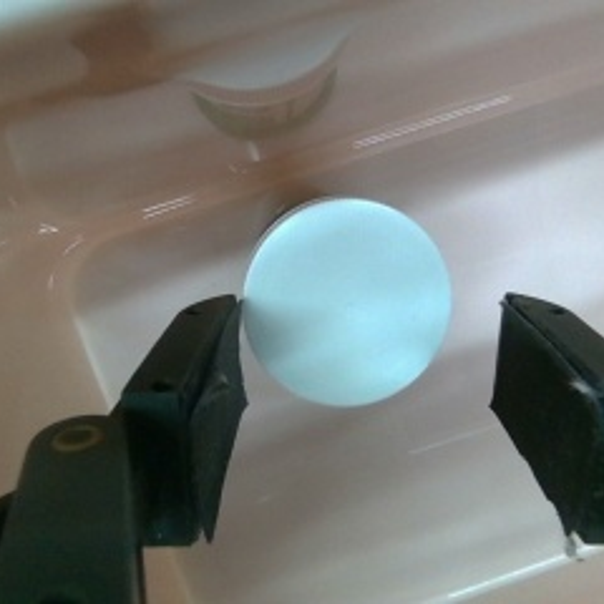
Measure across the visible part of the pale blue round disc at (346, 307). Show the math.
Actual size: about 4.0 cm
Opposite edges: (346, 200), (346, 406)
Apparent size = 406 - 200 = 206 px
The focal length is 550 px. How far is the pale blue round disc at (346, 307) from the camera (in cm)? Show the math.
Distance = focal length * actual size / apparent size = 550 * 4.0 / 206 = 10.7 cm
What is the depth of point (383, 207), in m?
0.104
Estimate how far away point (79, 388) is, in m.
0.156
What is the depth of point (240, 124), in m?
0.147
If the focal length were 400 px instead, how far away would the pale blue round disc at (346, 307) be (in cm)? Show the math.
Distance = focal length * actual size / apparent size = 400 * 4.0 / 206 = 7.8 cm
